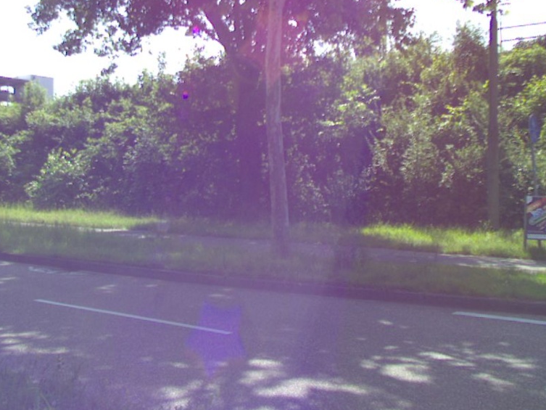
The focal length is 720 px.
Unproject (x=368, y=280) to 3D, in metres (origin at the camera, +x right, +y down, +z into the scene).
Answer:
(1.34, 1.04, 10.87)

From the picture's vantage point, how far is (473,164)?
71.4ft

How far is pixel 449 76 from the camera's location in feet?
88.0

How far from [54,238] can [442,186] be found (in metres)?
11.2

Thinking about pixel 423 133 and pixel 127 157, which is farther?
pixel 127 157

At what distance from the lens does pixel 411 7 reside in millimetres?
13673

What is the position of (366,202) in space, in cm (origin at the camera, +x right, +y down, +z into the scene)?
(289, -12, 2378)

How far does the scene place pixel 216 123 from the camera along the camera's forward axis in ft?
85.8

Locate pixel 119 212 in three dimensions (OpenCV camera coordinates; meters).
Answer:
(-6.27, 0.33, 29.00)

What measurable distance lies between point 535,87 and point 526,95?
1.47 metres

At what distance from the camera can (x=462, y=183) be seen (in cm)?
2159

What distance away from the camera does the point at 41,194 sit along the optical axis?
100 feet

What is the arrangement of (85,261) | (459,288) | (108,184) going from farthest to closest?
1. (108,184)
2. (85,261)
3. (459,288)

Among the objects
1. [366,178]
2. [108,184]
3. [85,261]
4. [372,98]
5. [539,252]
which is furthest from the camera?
[108,184]

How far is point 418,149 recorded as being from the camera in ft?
73.6

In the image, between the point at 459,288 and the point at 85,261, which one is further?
the point at 85,261

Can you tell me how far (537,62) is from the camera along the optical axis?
27.4 metres

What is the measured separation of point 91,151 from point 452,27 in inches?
622

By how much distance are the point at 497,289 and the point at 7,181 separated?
28845 millimetres

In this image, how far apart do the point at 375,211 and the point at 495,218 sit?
436 cm

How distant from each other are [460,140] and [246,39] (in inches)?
315

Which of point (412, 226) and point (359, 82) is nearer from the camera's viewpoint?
point (412, 226)

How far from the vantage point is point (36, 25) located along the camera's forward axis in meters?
25.1
